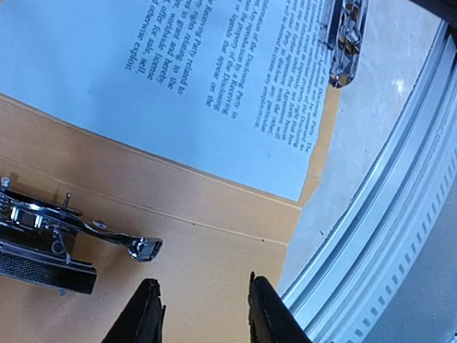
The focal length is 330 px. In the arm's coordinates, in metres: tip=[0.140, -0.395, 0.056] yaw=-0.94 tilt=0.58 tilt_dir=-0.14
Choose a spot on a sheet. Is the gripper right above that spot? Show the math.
Sheet: pixel (161, 40)
Where the gripper would land: (161, 242)
Offset right in the image ≈ 0.001 m
Offset up in the image ≈ 0.085 m
Image right, in the arm's axes = (cos(yaw), sin(yaw)) = (cos(-0.94), sin(-0.94)) = (0.590, -0.808)
Image up, in the arm's axes = (-sin(yaw), cos(yaw)) = (0.808, 0.590)
Move = offset right × image right + offset up × image up = 0.001 × (0.590, -0.808) + 0.085 × (0.808, 0.590) = (0.069, 0.049) m
Goal = tip + move = (0.140, -0.395) + (0.069, 0.049) = (0.209, -0.346) m
Length of the move = √(0.069² + 0.049²) = 0.085 m
Lined up (within 0.02 m)? 0.085 ≥ 0.02, so no
